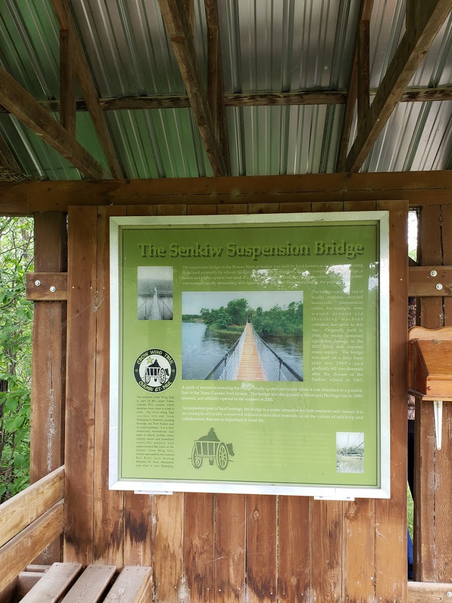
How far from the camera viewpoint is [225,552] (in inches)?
92.9

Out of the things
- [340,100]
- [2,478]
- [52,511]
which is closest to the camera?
[52,511]

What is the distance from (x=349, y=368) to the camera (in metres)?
2.36

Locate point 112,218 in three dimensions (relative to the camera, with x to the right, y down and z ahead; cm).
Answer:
(-72, -52, 251)

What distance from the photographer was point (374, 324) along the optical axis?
2.38m

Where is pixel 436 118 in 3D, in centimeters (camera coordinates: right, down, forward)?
(151, -131, 295)

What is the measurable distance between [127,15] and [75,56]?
393 mm

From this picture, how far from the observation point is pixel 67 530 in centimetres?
240

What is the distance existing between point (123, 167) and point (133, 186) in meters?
0.76

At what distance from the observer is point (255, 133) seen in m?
3.06

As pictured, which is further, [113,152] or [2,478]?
[2,478]

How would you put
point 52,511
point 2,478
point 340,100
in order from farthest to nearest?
point 2,478 > point 340,100 > point 52,511

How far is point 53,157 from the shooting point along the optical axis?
307 centimetres

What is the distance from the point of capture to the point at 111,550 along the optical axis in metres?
2.39

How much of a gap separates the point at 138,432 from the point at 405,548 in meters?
1.71

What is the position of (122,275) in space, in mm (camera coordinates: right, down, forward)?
(-662, -164, 2490)

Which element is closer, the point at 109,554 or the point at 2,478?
the point at 109,554

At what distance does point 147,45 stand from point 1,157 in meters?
1.31

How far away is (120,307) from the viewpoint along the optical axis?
2.47 m

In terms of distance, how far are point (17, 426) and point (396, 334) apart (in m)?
2.98

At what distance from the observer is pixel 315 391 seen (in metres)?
2.35

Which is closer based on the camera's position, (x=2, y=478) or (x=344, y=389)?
(x=344, y=389)

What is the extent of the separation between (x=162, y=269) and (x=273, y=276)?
0.69m
